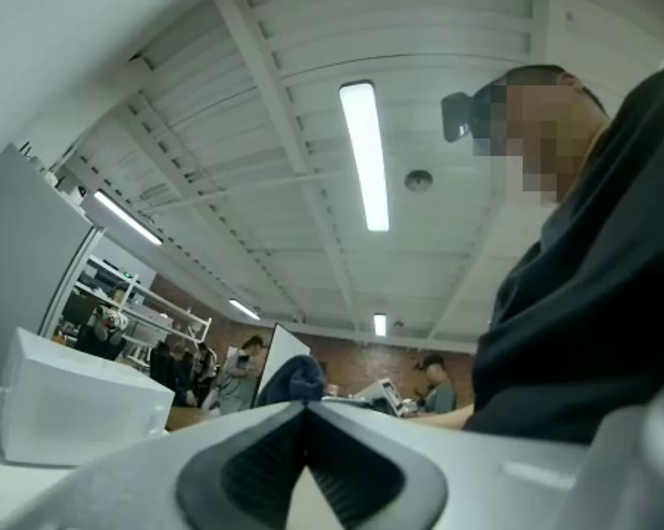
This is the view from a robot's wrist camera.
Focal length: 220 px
Operator: Can you tell how far the spot at pixel column 429, row 262 is from the camera?
Robot: ~2.95 m
Operator: Find the depth of the spot at pixel column 225, row 174.
Robot: ~2.17 m
Operator: In three-dimensional space, how far apart are the spot at pixel column 190, row 289 and the spot at pixel column 426, row 262?
Robot: ~4.21 m
Operator: Which has the larger depth value, the spot at pixel column 105, row 326 or the spot at pixel column 482, row 305?
Robot: the spot at pixel column 482, row 305
Operator: In this picture, how far from the camera is the spot at pixel column 427, row 183?
Robot: ~1.51 m
Operator: From this vantage point, how far off is the spot at pixel column 426, row 262?
Robot: ~2.96 m
Operator: Estimate the camera's range to the spot at pixel column 190, row 289.
Robot: ~3.89 m
